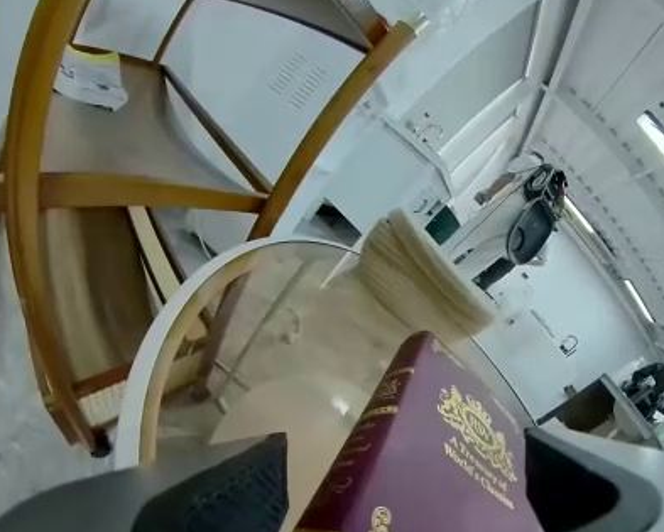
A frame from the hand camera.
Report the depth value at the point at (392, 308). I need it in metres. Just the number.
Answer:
0.31
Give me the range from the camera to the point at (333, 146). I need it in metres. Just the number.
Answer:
0.80
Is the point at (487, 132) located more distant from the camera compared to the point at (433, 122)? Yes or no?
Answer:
Yes
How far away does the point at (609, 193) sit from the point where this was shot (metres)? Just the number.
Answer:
2.64
